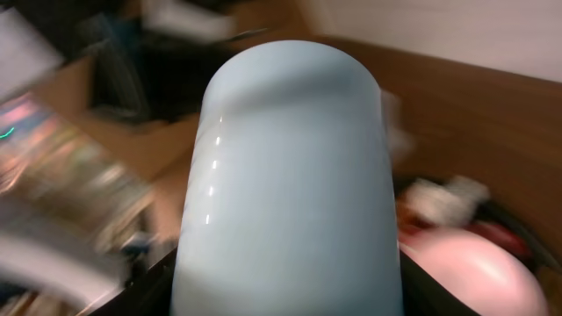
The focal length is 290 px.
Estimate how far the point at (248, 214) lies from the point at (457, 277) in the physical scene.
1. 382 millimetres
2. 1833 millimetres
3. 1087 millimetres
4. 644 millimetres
1. 382 millimetres
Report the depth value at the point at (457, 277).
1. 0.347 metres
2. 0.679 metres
1. 0.347 metres
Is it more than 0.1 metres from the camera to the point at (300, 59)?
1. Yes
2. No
2. No
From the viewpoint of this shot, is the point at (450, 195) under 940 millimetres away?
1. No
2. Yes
2. Yes
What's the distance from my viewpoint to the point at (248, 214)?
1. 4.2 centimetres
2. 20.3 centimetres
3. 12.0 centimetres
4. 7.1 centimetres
4. 7.1 centimetres
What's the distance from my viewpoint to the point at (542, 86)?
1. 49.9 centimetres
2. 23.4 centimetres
1. 49.9 centimetres
